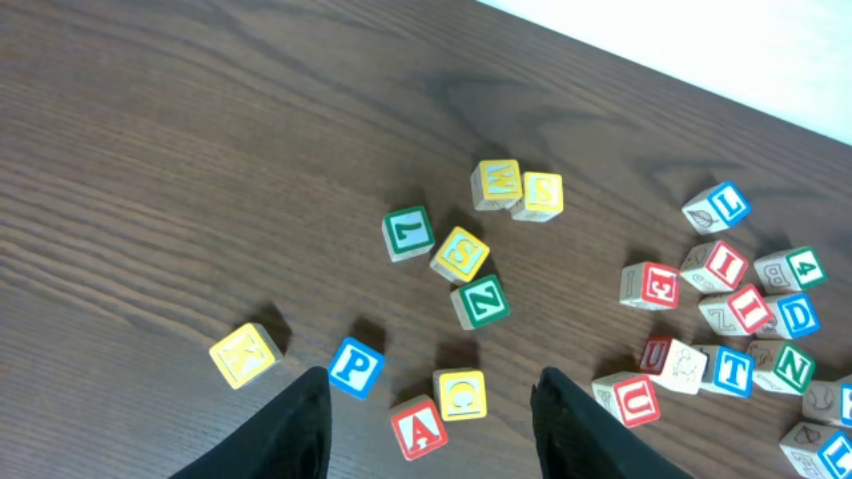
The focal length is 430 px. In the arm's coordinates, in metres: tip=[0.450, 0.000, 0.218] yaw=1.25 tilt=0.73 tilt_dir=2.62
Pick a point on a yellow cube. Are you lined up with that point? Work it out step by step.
Yellow cube: pixel (457, 261)
Going straight down, the gripper lands at: (375, 365)
Error right in the picture ≈ 0.054 m
Error up in the picture ≈ 0.070 m
Picture right, in the arm's axes = (cos(yaw), sin(yaw)) = (cos(1.25), sin(1.25)) = (0.315, 0.949)
Picture up, in the arm's axes = (-sin(yaw), cos(yaw)) = (-0.949, 0.315)
Move = error right × picture right + error up × picture up = 0.054 × (0.315, 0.949) + 0.070 × (-0.949, 0.315) = (-0.049, 0.073) m
New position = tip + move = (0.450, 0.000) + (-0.049, 0.073) = (0.401, 0.073) m
Length of the move = √((-0.049)² + 0.073²) = 0.088 m
Lined up (within 0.02 m)? 0.088 ≥ 0.02, so no
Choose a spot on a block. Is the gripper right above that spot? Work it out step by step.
Block: pixel (246, 353)
Going straight down, the gripper lands at: (375, 365)
Error right in the picture ≈ -0.080 m
Error up in the picture ≈ 0.007 m
Picture right, in the arm's axes = (cos(yaw), sin(yaw)) = (cos(1.25), sin(1.25)) = (0.315, 0.949)
Picture up, in the arm's axes = (-sin(yaw), cos(yaw)) = (-0.949, 0.315)
Move = error right × picture right + error up × picture up = -0.080 × (0.315, 0.949) + 0.007 × (-0.949, 0.315) = (-0.032, -0.074) m
New position = tip + move = (0.450, 0.000) + (-0.032, -0.074) = (0.418, -0.074) m
Length of the move = √((-0.032)² + (-0.074)²) = 0.081 m
Lined up (within 0.02 m)? 0.081 ≥ 0.02, so no
